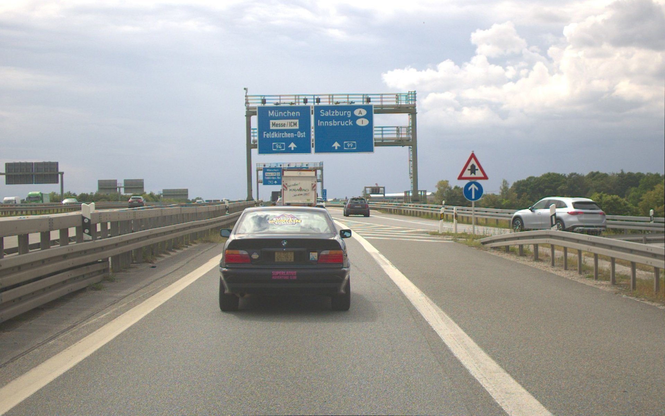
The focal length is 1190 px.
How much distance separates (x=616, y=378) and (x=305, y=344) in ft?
11.2

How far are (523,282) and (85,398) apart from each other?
41.3 feet

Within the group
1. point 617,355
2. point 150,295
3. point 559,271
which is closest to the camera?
point 617,355

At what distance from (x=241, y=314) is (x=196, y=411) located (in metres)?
5.76

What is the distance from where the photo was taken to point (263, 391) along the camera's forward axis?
9111mm

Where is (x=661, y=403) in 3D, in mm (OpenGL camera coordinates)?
(2433, -1459, -8733)

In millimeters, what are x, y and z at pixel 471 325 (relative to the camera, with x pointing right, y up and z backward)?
(1621, -1391, -13643)

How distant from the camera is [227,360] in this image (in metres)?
10.8

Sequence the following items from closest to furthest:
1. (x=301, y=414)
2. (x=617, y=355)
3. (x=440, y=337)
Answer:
(x=301, y=414) < (x=617, y=355) < (x=440, y=337)

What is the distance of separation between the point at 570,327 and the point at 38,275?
6.16m

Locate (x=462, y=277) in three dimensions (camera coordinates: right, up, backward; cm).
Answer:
(240, -132, -2145)

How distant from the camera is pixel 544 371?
10.2 meters

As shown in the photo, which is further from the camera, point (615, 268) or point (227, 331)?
point (615, 268)

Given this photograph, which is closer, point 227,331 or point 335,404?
point 335,404

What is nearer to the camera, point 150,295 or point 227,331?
point 227,331

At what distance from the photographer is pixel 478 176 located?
144 ft

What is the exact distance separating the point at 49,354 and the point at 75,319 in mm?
2992

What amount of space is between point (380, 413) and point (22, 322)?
6.60 m

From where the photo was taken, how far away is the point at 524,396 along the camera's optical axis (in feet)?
29.4

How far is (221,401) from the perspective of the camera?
866 centimetres

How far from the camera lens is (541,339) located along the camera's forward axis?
40.7 ft

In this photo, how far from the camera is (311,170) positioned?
73644mm

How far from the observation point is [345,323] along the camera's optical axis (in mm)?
13812
